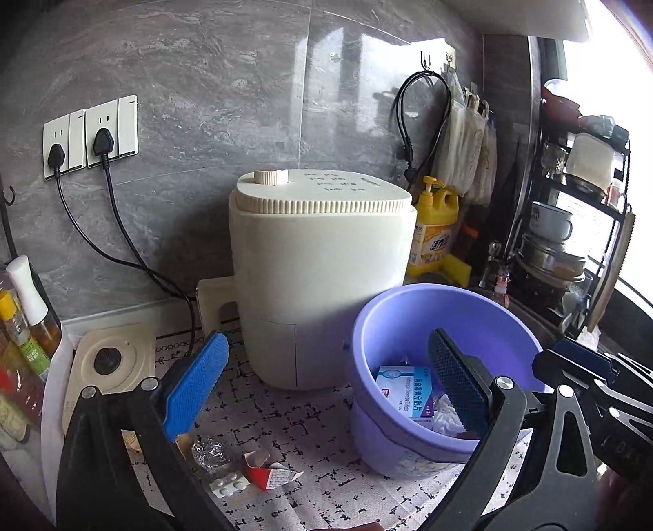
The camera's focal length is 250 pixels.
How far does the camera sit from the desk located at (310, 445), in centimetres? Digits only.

24.2

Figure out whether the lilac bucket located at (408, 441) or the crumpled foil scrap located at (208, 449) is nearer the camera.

lilac bucket

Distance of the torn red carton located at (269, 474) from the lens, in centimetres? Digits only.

18.3

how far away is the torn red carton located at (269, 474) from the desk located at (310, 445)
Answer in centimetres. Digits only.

7.1

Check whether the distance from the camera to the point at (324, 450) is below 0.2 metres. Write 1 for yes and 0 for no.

0

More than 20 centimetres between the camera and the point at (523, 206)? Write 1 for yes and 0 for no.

1

